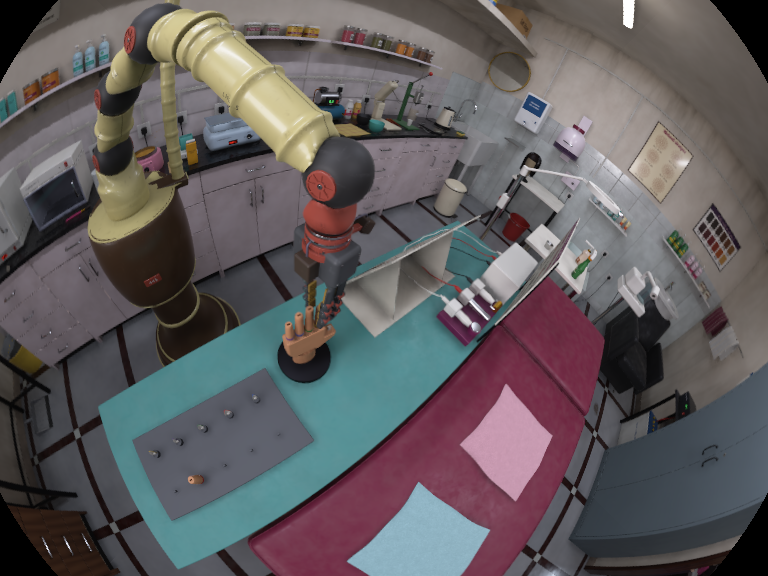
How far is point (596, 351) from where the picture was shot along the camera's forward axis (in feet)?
3.593

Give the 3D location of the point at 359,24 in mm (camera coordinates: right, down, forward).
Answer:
(-170, -1832, 1159)

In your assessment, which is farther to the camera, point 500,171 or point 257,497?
point 500,171

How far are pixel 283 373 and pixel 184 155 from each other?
3.891ft

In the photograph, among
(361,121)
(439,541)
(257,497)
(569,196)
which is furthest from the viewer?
(569,196)

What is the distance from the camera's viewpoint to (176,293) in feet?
2.379

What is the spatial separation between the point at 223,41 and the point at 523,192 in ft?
11.079

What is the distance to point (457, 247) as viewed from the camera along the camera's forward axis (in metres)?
1.080

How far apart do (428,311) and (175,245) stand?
83.6cm

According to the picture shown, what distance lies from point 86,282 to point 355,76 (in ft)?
7.274

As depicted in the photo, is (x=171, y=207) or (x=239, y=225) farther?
(x=239, y=225)

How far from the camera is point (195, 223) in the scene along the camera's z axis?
1124 mm

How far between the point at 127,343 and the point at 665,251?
4.806 m

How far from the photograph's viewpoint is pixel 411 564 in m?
0.409

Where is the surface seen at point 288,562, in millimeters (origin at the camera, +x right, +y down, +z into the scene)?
(-234, 672, 355)

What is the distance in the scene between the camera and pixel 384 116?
1987 mm

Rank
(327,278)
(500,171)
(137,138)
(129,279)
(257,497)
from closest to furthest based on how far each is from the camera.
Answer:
(327,278), (257,497), (129,279), (137,138), (500,171)

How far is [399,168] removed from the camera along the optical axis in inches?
80.49

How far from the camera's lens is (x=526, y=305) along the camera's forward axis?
1.145 m

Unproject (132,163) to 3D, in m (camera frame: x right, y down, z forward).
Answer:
(-0.698, -0.346, 0.427)

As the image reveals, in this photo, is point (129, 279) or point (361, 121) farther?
point (361, 121)

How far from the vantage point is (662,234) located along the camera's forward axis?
163.7cm

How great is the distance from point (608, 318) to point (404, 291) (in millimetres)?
3287
